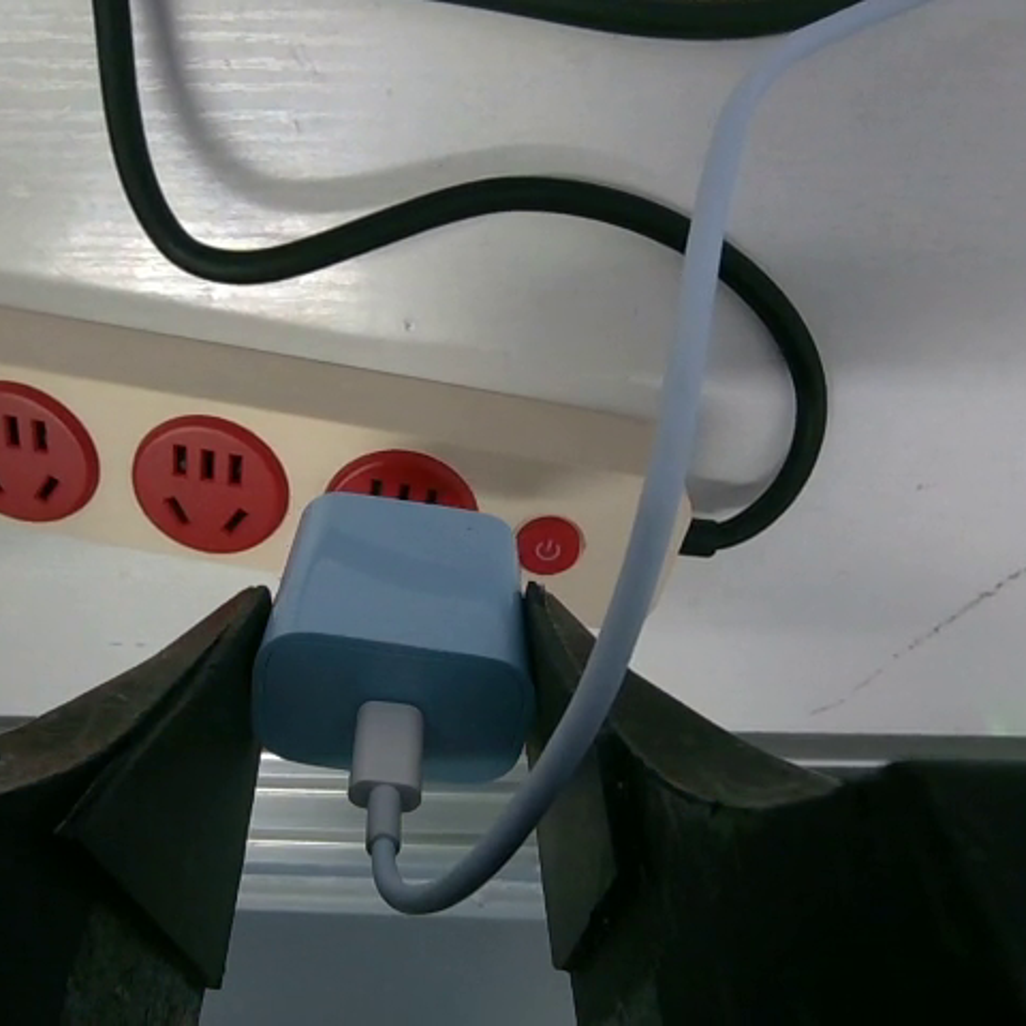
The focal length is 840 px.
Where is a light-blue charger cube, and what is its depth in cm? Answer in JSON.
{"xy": [400, 599], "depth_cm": 13.3}
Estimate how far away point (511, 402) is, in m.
0.21
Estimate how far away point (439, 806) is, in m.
0.30
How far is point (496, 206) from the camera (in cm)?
17.7
